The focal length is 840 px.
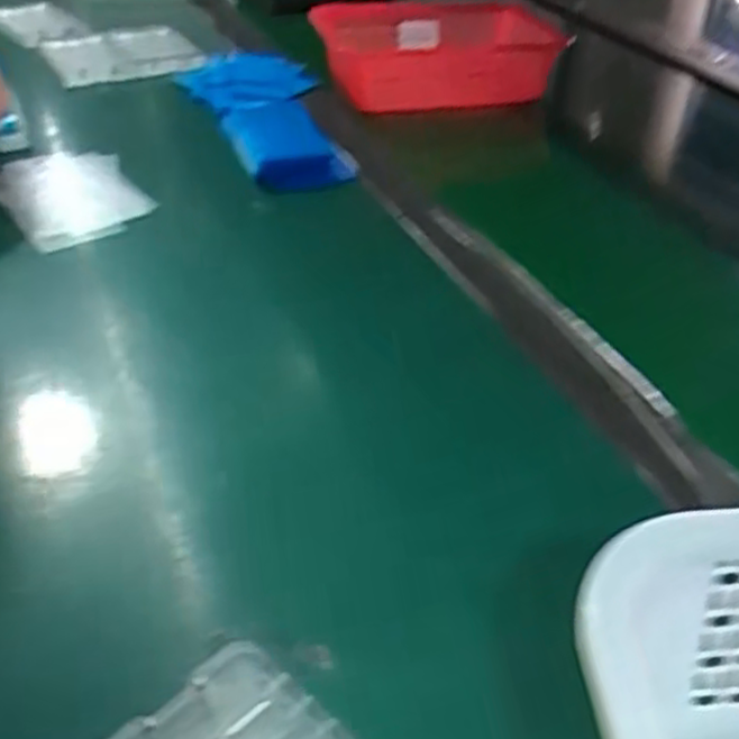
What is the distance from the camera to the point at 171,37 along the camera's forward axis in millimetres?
879

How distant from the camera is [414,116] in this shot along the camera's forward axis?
2.568 ft

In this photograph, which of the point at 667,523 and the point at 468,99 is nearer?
the point at 667,523

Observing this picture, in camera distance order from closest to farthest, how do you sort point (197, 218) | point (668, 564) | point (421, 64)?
point (668, 564) < point (197, 218) < point (421, 64)

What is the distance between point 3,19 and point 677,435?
858mm

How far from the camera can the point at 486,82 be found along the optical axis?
78.5cm

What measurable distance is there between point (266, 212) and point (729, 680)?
0.437 m

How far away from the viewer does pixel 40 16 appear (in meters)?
0.956

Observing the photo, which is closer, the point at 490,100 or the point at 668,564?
the point at 668,564

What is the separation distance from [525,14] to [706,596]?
0.736m

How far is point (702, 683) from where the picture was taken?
0.276 m

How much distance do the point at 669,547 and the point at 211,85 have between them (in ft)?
2.214

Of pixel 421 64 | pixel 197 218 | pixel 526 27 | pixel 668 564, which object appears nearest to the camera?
pixel 668 564

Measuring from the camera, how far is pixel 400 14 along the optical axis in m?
0.850

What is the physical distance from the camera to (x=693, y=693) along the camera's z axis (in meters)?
0.278

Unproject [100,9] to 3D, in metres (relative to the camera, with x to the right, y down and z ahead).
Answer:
(-0.349, -0.469, 1.098)

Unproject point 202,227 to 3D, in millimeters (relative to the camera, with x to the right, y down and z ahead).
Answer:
(-120, -103, 611)

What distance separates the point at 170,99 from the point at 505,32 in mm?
348

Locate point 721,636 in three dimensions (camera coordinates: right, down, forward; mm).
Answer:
(115, 87, 270)

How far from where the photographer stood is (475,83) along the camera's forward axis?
2.568 feet

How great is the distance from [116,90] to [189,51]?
0.303ft

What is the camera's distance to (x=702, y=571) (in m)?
0.258

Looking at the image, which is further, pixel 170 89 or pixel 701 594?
pixel 170 89
